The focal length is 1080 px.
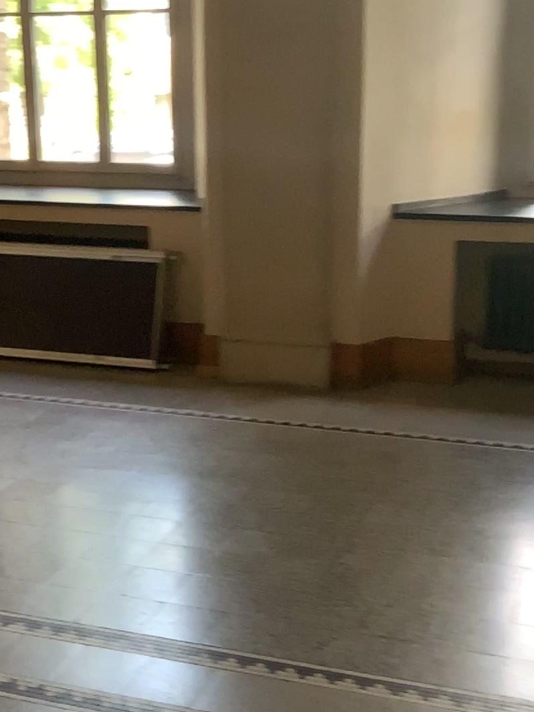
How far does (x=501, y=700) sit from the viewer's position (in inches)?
106

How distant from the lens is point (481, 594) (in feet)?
10.7

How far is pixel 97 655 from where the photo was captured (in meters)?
2.92

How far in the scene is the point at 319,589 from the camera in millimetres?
3317

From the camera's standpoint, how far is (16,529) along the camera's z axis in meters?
3.76

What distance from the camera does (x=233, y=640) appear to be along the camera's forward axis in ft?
9.87

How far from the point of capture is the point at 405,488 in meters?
4.16

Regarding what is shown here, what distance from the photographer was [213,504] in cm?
402
